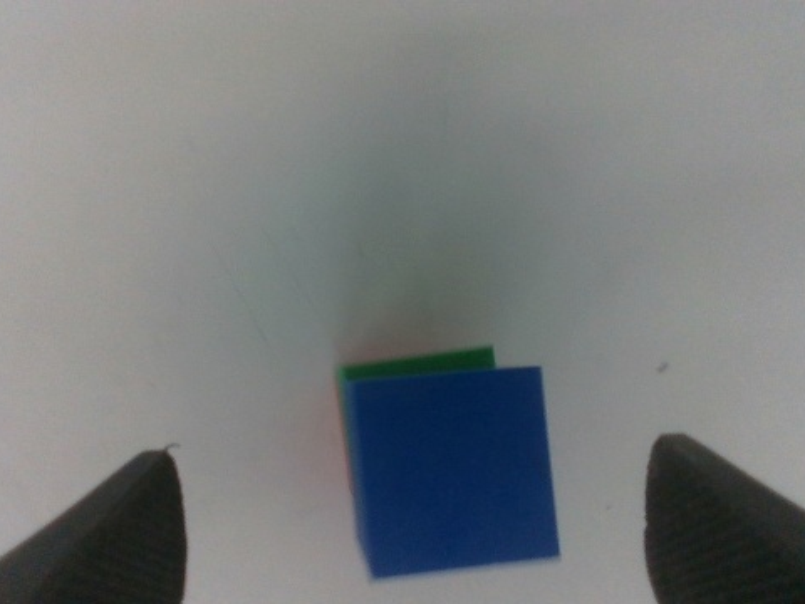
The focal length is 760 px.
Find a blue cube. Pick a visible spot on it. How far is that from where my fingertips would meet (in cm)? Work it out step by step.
Where the fingertips would meet: at (417, 500), depth ~ 11.9 cm
Blue cube: at (453, 470), depth ~ 21.0 cm
Forward = object depth - fingertip depth = 21.0 - 11.9 = 9.1 cm
Right of the fingertips ~ 1.3 cm
Down from the fingertips ~ 1.5 cm
Total distance = sqrt(forward**2 + right**2 + down**2) = sqrt(9.1**2 + 1.3**2 + 1.5**2) = 9.3 cm
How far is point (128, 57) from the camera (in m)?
0.317
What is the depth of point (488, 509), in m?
0.210
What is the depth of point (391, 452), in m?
0.209
